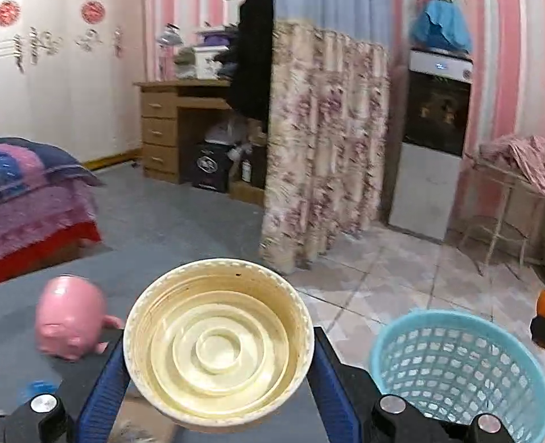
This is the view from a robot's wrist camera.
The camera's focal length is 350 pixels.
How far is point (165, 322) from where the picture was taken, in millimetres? 108 mm
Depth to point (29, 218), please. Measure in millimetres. 1027 mm
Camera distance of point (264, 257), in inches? 54.0 in
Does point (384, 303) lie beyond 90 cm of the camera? Yes
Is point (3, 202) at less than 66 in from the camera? Yes
